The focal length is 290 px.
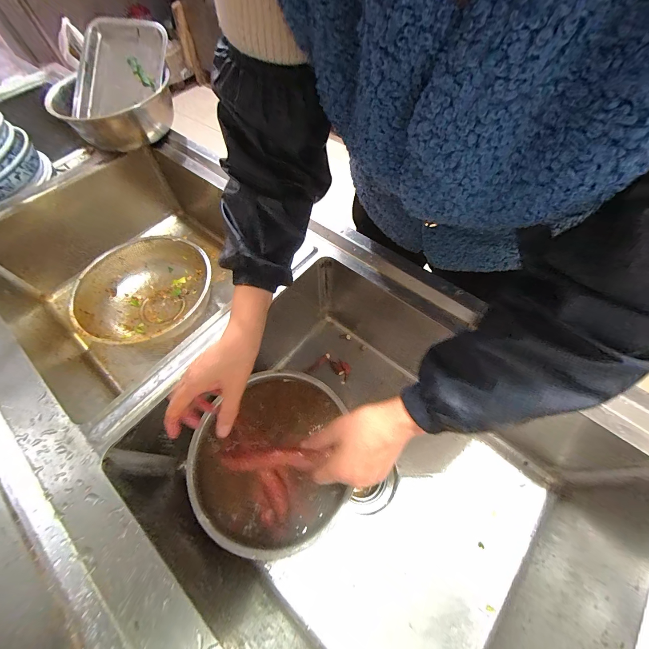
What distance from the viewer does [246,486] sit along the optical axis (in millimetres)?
413

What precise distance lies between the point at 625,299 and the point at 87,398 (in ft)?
2.502

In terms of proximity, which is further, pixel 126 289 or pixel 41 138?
pixel 41 138

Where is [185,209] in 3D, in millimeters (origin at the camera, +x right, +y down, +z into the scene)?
(-365, -302, 751)

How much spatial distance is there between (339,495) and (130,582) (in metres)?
0.241

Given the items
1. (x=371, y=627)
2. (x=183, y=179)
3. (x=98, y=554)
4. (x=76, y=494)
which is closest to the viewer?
(x=98, y=554)

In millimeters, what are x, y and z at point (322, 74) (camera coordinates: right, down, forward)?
(-1, -184, 210)

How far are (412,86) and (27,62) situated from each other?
2456mm

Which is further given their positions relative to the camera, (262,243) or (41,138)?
(41,138)

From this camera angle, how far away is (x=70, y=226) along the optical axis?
0.621 m

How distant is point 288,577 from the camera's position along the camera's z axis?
16.09 inches

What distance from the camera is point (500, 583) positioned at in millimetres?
394

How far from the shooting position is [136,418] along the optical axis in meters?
0.350

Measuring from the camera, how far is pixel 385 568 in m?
0.421

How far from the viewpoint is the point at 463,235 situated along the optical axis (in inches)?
14.26

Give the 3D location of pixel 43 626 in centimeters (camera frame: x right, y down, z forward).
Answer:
(-24.3, 26.1, 24.8)

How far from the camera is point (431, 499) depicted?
18.15 inches

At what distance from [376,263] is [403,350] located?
7.70 inches

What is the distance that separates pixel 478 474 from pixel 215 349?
463 millimetres

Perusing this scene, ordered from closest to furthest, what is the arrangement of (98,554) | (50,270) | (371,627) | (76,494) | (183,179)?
(98,554), (76,494), (371,627), (50,270), (183,179)

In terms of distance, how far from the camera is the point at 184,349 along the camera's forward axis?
0.393m

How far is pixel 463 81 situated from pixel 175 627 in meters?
0.463
